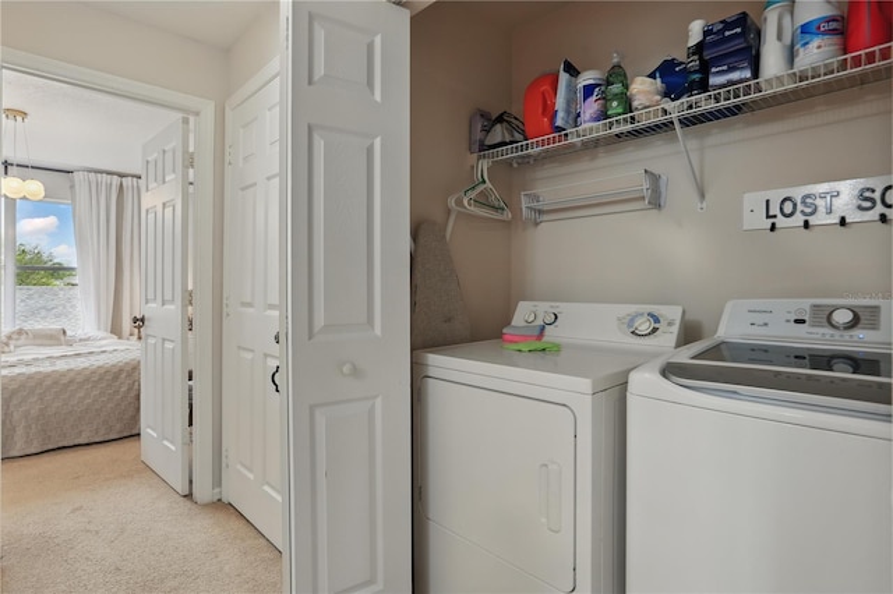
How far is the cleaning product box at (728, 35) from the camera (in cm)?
136.4
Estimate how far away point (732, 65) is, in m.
1.36
